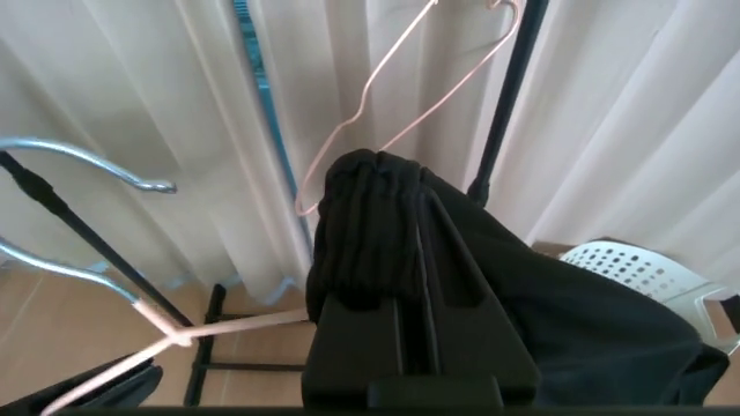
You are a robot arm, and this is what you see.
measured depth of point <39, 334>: 133.7 cm.
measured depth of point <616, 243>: 101.7 cm.
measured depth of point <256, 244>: 115.5 cm.
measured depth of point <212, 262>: 124.9 cm.
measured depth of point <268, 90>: 70.5 cm.
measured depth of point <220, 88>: 69.0 cm.
